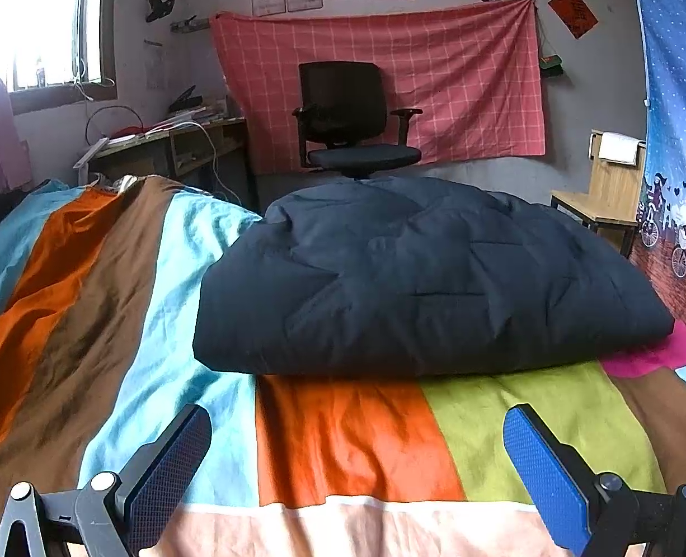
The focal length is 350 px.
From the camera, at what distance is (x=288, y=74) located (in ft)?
5.25

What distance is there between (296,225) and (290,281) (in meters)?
0.09

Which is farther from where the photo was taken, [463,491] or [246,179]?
[246,179]

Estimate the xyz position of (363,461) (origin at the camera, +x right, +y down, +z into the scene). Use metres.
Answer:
(0.016, 0.146, 0.247)

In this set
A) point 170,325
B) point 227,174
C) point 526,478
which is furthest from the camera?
point 227,174

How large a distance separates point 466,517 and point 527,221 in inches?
12.17

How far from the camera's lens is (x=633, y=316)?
0.834 feet

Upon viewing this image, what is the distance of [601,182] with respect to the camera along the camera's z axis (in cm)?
117.1

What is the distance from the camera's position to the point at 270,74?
5.210 ft

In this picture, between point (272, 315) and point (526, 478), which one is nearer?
point (526, 478)

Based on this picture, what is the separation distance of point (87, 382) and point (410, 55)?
1.97 meters

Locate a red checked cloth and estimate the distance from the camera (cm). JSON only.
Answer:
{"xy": [451, 80], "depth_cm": 165.2}

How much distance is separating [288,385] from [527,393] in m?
0.24

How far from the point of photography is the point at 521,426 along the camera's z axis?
0.296 ft

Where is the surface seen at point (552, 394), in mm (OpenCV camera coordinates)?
(196, 105, 263)

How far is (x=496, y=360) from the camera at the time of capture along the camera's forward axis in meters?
0.27

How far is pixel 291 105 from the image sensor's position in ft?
5.51

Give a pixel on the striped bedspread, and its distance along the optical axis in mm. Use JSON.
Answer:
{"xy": [353, 434], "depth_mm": 270}

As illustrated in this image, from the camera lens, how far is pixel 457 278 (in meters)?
0.27
